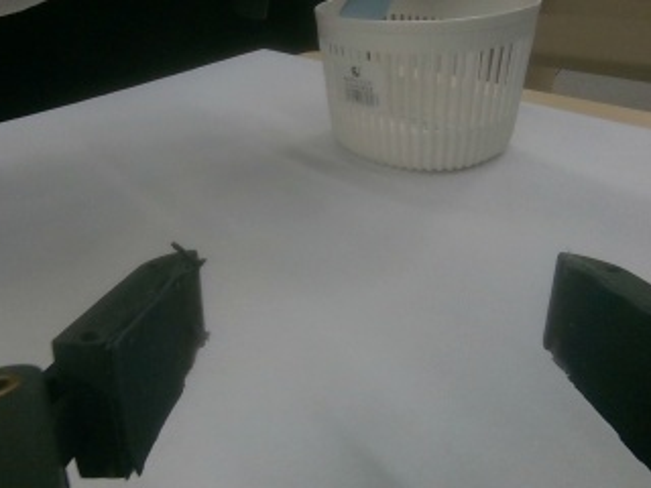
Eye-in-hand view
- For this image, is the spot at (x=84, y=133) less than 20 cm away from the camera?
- No
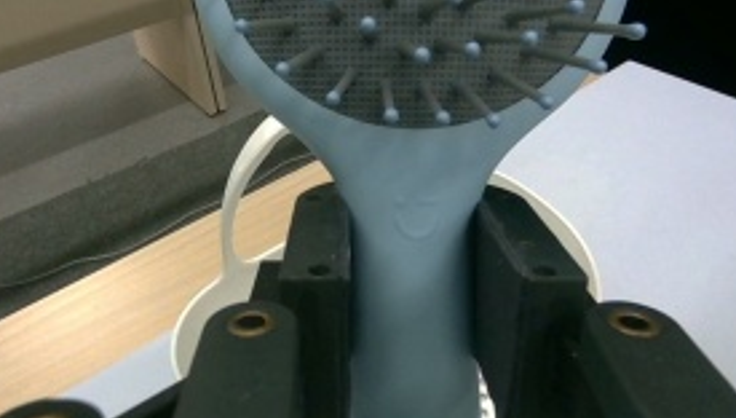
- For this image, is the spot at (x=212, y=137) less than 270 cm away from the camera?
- Yes
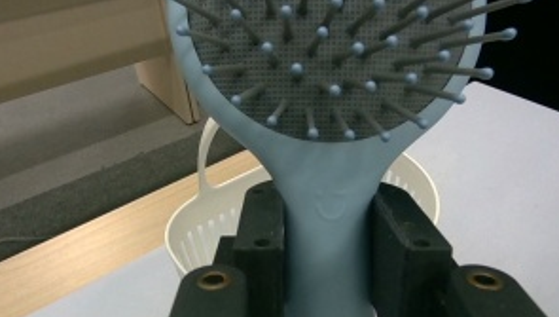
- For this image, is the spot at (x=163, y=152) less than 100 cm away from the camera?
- No
